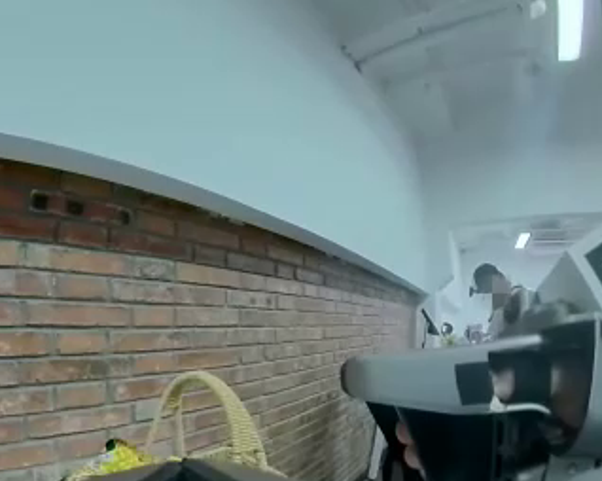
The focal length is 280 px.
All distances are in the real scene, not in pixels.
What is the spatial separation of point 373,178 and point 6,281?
1732mm

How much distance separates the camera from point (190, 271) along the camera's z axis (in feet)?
2.316

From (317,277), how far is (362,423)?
106.0 centimetres

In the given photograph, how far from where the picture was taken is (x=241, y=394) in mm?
782

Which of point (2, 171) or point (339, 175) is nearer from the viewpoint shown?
point (2, 171)

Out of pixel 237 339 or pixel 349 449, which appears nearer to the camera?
pixel 237 339

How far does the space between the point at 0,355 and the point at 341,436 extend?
158.5 centimetres

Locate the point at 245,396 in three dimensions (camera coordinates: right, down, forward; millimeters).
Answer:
(-146, 479, 796)

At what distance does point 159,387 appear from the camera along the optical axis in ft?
1.810

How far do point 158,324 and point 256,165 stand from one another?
0.496 meters

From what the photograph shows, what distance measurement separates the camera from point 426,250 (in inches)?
118.52

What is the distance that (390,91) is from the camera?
2931 millimetres

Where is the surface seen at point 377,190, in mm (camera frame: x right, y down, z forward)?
(433, -285, 1764)

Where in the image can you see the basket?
[243,432]

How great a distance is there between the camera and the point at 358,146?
63.86 inches

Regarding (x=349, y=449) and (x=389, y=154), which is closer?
(x=349, y=449)

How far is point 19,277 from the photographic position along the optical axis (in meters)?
0.349

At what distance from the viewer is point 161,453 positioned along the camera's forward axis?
51.2 centimetres
